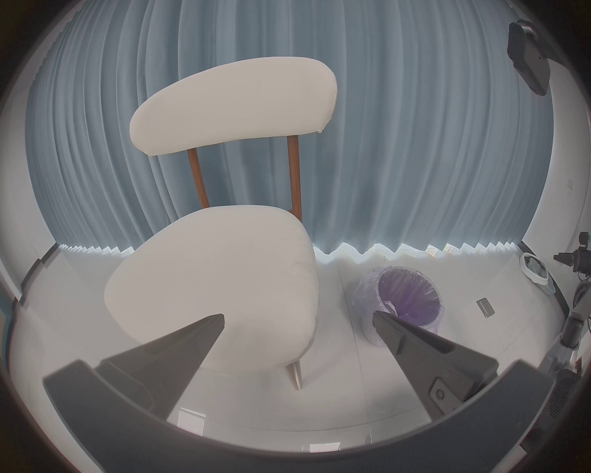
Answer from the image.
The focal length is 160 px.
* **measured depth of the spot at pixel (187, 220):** 14 in.
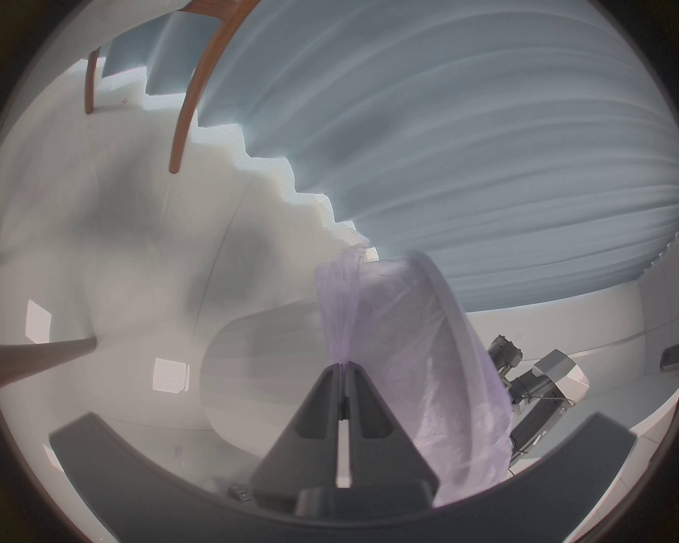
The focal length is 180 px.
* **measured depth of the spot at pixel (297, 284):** 23 in.
